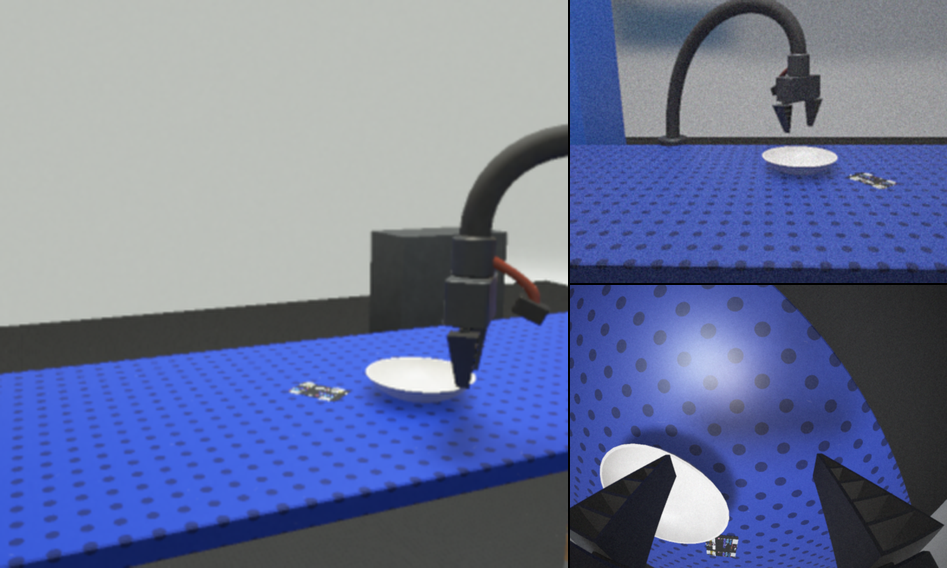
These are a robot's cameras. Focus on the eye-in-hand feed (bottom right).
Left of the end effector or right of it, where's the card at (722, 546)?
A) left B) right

A

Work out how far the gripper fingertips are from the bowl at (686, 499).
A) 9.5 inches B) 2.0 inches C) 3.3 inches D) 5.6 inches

D

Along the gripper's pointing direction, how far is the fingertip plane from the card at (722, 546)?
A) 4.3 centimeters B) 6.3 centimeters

B

